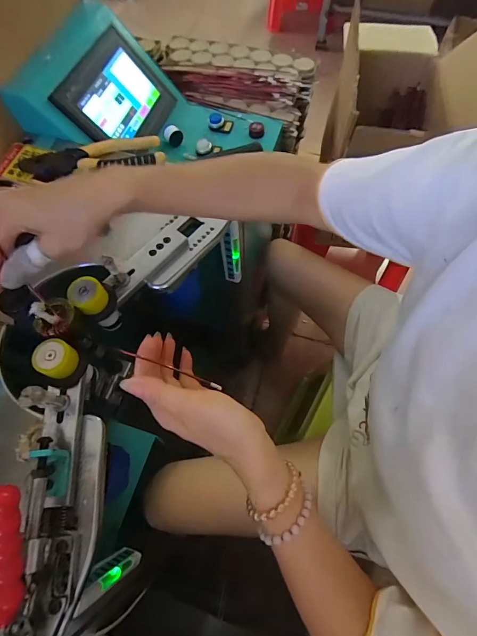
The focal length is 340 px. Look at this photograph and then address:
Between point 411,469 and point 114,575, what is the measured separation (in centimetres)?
33.1

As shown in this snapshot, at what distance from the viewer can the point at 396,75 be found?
0.799 metres

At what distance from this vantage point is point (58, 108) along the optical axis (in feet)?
1.639

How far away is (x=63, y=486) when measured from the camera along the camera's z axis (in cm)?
31.0

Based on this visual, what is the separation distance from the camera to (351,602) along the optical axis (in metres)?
0.274

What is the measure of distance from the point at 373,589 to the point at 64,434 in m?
0.327

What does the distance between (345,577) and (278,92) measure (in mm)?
812

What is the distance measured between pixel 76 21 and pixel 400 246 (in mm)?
637

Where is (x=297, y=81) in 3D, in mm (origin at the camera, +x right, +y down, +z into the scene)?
(128, -512, 733)

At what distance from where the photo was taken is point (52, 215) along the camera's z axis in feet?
0.930

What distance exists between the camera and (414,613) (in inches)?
10.47

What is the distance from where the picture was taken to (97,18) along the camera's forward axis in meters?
0.563

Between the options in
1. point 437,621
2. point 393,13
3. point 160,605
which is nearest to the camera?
point 437,621

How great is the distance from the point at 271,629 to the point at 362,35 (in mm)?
1398

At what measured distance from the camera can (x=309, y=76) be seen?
745 mm

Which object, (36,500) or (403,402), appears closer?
(36,500)

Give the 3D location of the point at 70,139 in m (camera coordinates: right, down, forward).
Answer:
(-0.256, -0.272, 0.517)

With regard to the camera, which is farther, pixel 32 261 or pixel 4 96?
pixel 4 96

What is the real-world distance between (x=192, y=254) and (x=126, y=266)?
3.20 inches

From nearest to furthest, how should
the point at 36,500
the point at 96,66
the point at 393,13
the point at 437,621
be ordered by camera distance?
1. the point at 437,621
2. the point at 36,500
3. the point at 96,66
4. the point at 393,13

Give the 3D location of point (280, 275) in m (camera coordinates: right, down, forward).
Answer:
(0.096, -0.096, 0.772)

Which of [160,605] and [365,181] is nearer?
[365,181]

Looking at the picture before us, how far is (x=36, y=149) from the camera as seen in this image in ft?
1.665
